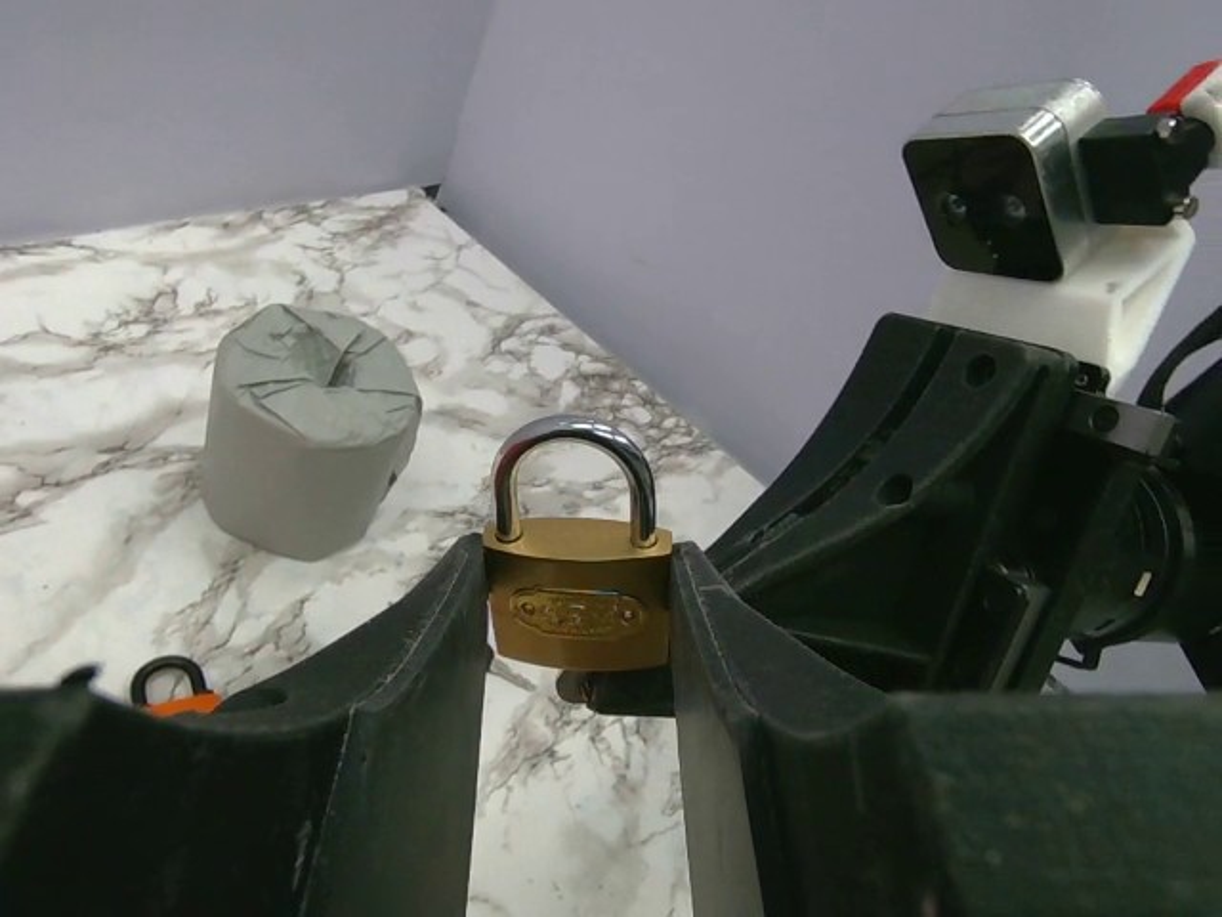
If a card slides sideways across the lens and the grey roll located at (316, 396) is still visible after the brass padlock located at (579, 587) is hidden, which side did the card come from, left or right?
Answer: right
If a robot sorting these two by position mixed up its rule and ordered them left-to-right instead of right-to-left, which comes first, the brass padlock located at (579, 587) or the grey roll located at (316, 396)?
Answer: the grey roll
